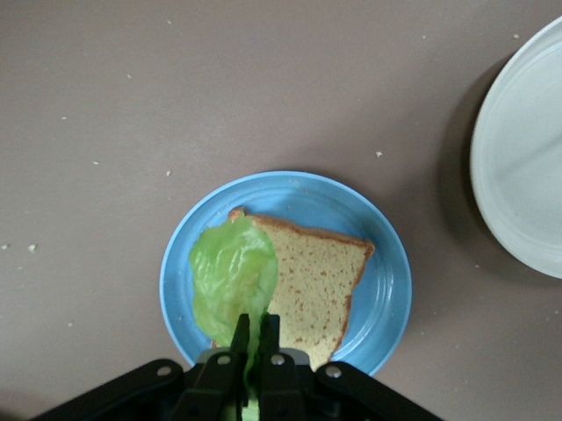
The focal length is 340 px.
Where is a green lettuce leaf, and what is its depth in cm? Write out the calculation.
Location: (232, 270)
Endpoints: (212, 339), (247, 218)
Apparent span = √((247 − 212)² + (339 − 218)²) = 126 px
Actual span ≈ 6.7 cm
Depth = focal length × actual span / apparent span = 340 × 6.7 / 126 = 18.1 cm
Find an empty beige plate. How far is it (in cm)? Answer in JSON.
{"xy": [527, 158], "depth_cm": 25.8}
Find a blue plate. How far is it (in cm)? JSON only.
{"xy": [385, 281], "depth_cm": 27.1}
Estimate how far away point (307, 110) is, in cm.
26.8
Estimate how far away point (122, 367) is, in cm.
31.8
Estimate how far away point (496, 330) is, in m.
0.294
